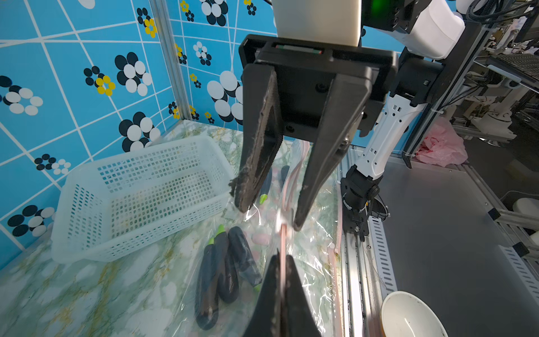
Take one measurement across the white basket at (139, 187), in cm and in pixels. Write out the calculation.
Physical size: about 25.2 cm
Edge pixels: (125, 153), (151, 243)
Size in pixels = sqrt((151 - 125)^2 + (243 - 153)^2) = 94 px
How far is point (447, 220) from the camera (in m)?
0.598
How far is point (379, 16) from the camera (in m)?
0.180
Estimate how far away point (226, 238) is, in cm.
46.7
